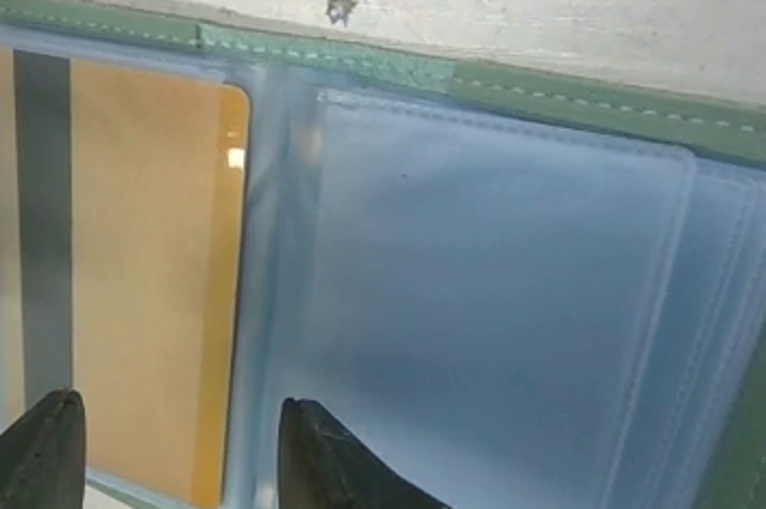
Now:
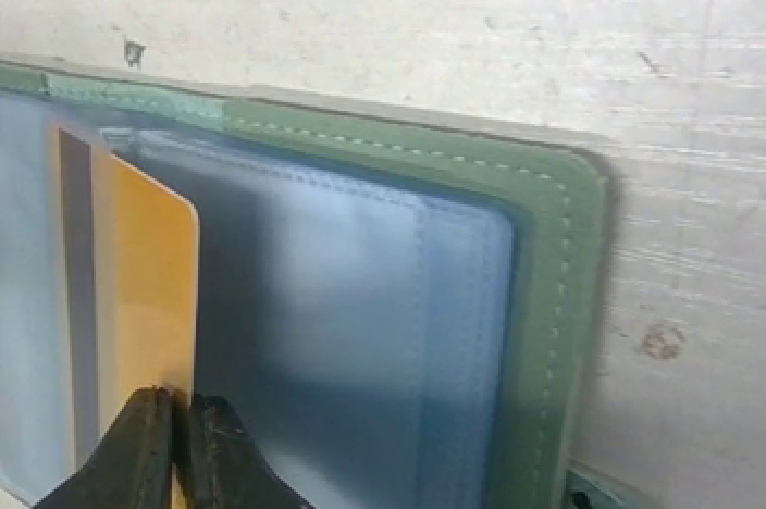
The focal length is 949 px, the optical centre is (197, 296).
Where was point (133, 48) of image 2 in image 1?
[341, 3]
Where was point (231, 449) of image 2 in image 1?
on the gripper
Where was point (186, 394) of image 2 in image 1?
moved
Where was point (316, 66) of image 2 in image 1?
[591, 30]
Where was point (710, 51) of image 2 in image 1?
out of view
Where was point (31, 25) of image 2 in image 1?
out of view
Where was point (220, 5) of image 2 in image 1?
out of view
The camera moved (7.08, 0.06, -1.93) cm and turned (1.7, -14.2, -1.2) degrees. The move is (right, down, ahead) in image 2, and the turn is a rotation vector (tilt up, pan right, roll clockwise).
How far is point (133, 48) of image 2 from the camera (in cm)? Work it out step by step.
Same point in image 1: (341, 3)
Lens distortion: small
Corrected for the turn = (341, 3) rotated by (-1.7, 14.2, 1.2) degrees = (600, 19)
Shift in x = 600 − 133 = 467 px
Pixels from centre = 600 − 197 = 403 px
Depth = (focal length × move right − pixels from centre × move ahead) ÷ shift = (949 × 7.08 − 403 × (-1.93)) ÷ 467 = (6718.92 − (-777.79)) ÷ 467 = 7496.71 ÷ 467 = 16.1 cm
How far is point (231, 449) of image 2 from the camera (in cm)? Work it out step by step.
Same point in image 1: it moves with the camera, so can't triangulate
Estimated depth ≈ 11.4 cm
